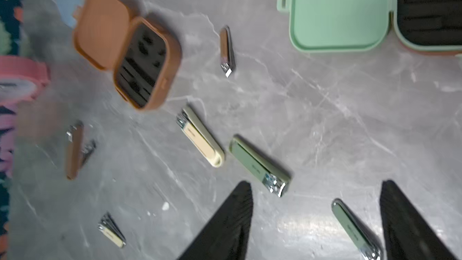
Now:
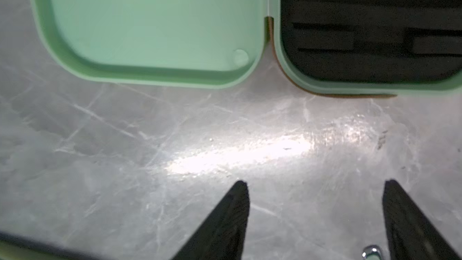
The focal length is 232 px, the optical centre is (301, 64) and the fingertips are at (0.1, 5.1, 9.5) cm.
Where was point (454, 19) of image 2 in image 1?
out of view
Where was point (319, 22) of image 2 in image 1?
[419, 15]
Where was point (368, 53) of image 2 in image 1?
[453, 29]
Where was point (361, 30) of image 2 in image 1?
[447, 17]
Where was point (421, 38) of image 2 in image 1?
out of view
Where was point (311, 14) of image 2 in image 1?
[414, 11]
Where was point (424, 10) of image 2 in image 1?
out of view
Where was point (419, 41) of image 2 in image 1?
out of view
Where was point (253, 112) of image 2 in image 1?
[379, 74]
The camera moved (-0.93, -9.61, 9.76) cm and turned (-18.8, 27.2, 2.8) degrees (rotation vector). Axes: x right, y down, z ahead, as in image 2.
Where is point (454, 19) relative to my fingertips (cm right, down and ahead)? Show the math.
Match in image 1: out of view, so can't triangulate
Depth ≈ 11.4 cm
Right of the camera = (x − centre x) × depth / focal length = (454 − 301) × 11.4 / 232 = 7.5 cm
Down from the camera = (y − centre y) × depth / focal length = (19 − 64) × 11.4 / 232 = -2.2 cm
Offset = (right, down, depth) − fingertips = (7.5, -2.2, 11.4) − (0.1, 5.1, 9.5) = (7.4, -7.3, 1.9) cm
If I closed now, would that point be between the fingertips? no
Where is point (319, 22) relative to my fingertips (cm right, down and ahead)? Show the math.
Match in image 1: (419, 15)
Lens distortion: small
Corrected for the turn = (419, 15) rotated by (18.8, -27.2, -2.8) degrees = (301, -67)
Shift in y = -67 − 22 = -89 px
Pixels from centre = -67 − 64 = -131 px
Depth = (focal length × move down − pixels from centre × move ahead) / shift = (232 × (-9.61) − (-131) × 9.76) / (-89) = (-2229.52 − (-1278.56)) / (-89) = -950.96 / (-89) = 10.7 cm
Right of the camera = (x − centre x) × depth / focal length = (319 − 301) × 10.7 / 232 = 0.8 cm
Down from the camera = (y − centre y) × depth / focal length = (22 − 64) × 10.7 / 232 = -1.9 cm
Offset = (right, down, depth) − fingertips = (0.8, -1.9, 10.7) − (0.1, 5.1, 9.5) = (0.7, -7.0, 1.2) cm
If I closed now, would that point be between the fingertips? no
